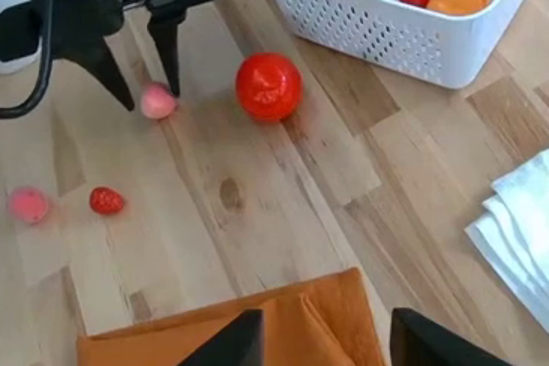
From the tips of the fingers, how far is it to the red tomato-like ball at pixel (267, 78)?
It measures 313 millimeters.
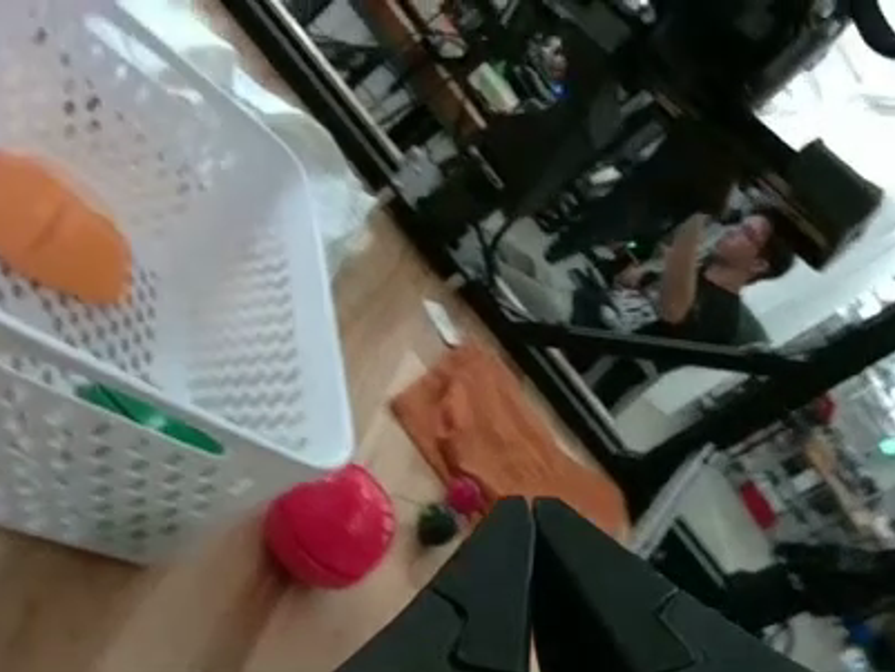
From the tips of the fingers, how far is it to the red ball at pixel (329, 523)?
It measures 202 millimeters.
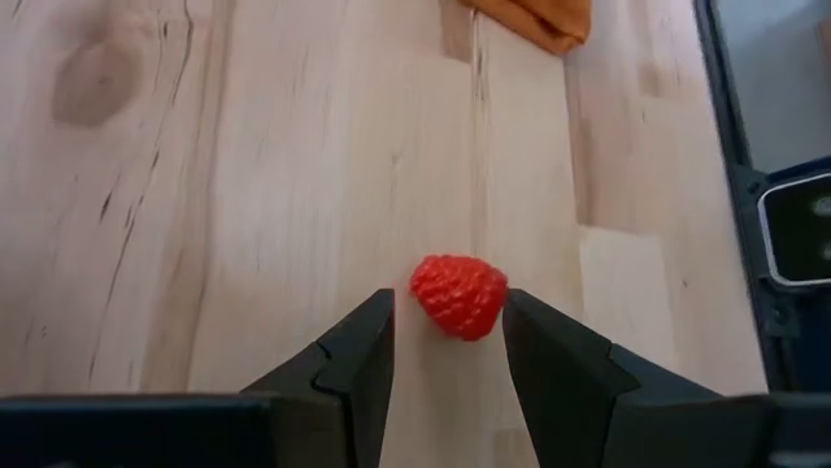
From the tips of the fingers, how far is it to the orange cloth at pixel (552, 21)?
It measures 130 millimeters.
